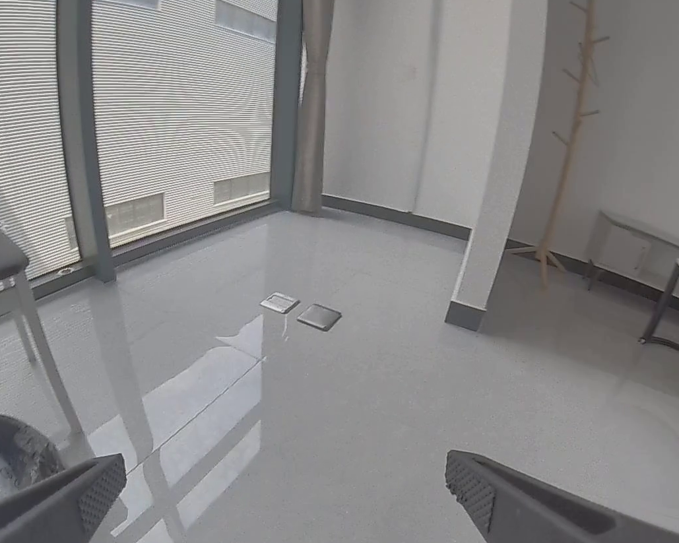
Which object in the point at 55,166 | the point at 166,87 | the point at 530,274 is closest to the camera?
the point at 55,166

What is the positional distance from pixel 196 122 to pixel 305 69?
0.936 m

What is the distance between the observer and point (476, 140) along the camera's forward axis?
7.114ft

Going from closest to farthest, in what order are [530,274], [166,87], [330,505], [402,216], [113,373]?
[330,505] → [113,373] → [166,87] → [530,274] → [402,216]

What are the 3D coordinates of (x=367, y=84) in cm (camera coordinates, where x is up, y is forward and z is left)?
(131.5, 227.5, -22.8)

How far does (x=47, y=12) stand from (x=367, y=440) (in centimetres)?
176.6

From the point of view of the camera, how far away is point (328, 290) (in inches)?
55.78

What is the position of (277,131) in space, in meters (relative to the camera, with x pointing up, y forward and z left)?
(0.993, 2.295, 0.417)

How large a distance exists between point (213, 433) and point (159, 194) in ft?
4.280

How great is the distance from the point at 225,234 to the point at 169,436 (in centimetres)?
138.5

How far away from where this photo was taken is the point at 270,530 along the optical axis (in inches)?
20.31

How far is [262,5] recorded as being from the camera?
1.826 meters

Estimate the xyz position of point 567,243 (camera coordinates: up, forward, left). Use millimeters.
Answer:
(199, 2167, -1570)

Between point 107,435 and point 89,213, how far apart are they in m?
0.883

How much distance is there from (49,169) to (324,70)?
1.784 m

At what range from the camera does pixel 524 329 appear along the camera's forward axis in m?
1.361

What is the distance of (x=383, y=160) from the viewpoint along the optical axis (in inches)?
96.17

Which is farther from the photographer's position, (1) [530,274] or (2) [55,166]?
(1) [530,274]

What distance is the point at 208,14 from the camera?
147.8cm

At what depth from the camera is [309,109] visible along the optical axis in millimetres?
2184

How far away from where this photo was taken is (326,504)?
588 millimetres

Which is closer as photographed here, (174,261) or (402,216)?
(174,261)

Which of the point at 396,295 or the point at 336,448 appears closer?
the point at 336,448
